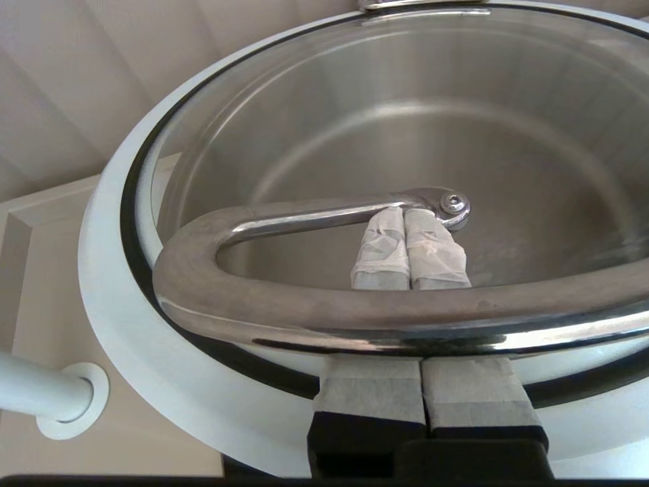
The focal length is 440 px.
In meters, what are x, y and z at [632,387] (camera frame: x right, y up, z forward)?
(0.085, -0.040, 0.112)

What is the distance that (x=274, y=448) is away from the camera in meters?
0.119

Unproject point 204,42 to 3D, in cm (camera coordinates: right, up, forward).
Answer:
(-10.2, 17.2, 38.9)

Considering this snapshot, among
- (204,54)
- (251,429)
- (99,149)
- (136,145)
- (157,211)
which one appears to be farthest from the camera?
(99,149)

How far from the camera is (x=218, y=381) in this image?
13.3 cm

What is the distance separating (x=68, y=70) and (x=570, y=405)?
0.432m

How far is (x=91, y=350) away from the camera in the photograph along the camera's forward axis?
0.374 meters

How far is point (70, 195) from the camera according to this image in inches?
17.49

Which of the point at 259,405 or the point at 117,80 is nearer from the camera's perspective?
the point at 259,405

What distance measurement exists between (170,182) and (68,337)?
0.247 metres

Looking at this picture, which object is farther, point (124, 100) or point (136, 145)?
point (124, 100)

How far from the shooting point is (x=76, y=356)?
37.4 cm

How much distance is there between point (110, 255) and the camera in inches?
6.97

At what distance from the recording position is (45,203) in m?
0.445

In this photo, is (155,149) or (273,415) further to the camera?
(155,149)

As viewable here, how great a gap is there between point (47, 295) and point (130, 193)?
27.4 centimetres

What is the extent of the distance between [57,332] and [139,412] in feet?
0.374

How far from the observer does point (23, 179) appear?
46.0 cm

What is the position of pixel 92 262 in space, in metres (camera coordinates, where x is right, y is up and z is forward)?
(-0.089, -0.007, 0.178)

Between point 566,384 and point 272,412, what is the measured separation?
83 mm

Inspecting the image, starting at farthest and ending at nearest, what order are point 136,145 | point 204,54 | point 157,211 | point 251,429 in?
1. point 204,54
2. point 136,145
3. point 157,211
4. point 251,429

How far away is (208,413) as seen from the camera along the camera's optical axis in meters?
0.129
